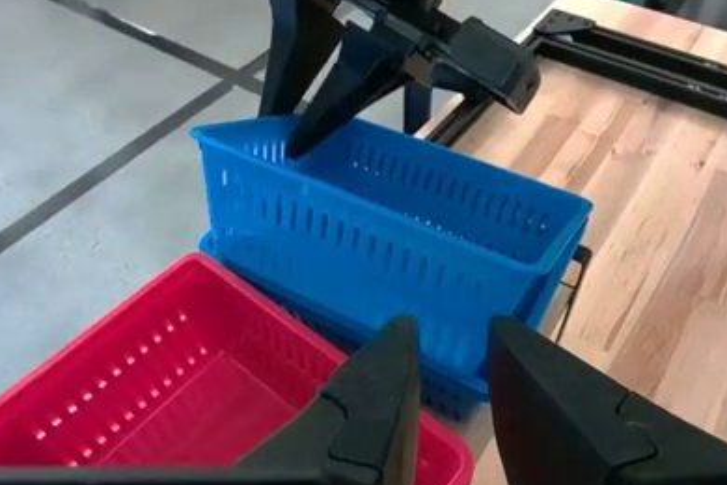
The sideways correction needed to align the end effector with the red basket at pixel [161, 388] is 4.9 inches left.
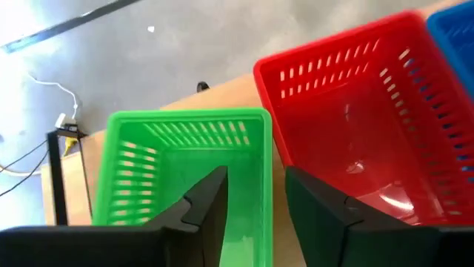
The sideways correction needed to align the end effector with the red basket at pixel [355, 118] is 3.6 inches right.
